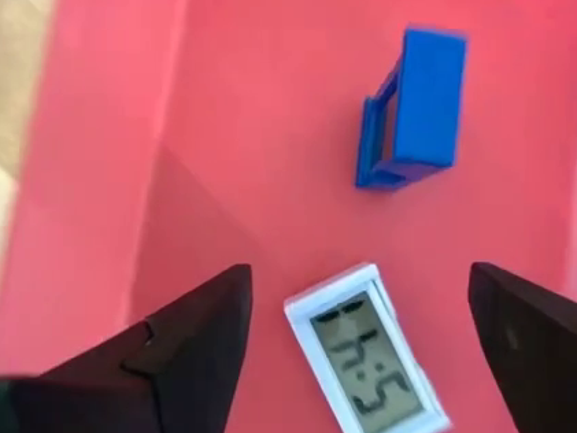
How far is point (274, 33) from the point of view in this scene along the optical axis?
17.3cm

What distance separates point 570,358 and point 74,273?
6.18 inches

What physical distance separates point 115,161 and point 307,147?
0.234 feet

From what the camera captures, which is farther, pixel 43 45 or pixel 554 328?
pixel 43 45

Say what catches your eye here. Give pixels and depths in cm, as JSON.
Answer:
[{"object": "grey display", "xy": [367, 362], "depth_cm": 15.1}]

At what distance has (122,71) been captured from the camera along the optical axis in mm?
171

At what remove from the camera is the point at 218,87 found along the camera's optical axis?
0.563 feet

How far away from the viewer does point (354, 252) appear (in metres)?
0.169

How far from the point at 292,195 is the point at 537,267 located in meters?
0.102

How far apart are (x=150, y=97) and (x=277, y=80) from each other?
0.048 meters

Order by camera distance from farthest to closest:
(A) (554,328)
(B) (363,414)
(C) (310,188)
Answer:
(C) (310,188)
(B) (363,414)
(A) (554,328)

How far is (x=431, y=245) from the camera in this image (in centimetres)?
17.0

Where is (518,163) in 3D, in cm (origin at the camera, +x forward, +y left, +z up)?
(17.3, -9.4, 2.1)

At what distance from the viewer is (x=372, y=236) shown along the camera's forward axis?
170 millimetres

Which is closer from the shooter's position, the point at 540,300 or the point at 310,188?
the point at 540,300

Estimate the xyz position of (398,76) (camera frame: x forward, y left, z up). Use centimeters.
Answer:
(12.1, -3.1, 3.9)

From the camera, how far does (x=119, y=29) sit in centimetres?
17.2

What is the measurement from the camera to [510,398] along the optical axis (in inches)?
3.39
